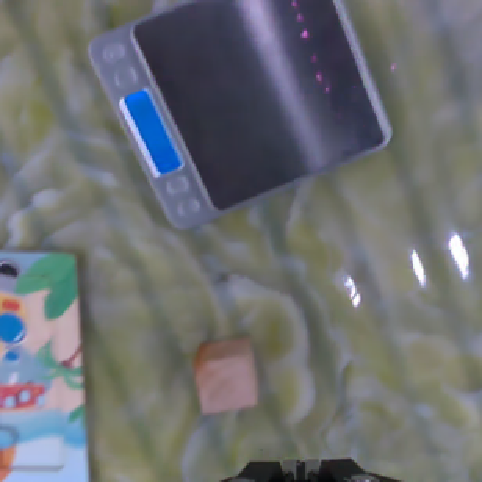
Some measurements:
<question>Would you mind estimating how wide the tiny tan-orange cube at pixel 226,357 is?
[A] 67 millimetres
[B] 17 millimetres
[C] 9 millimetres
[D] 34 millimetres</question>
<answer>[D]</answer>
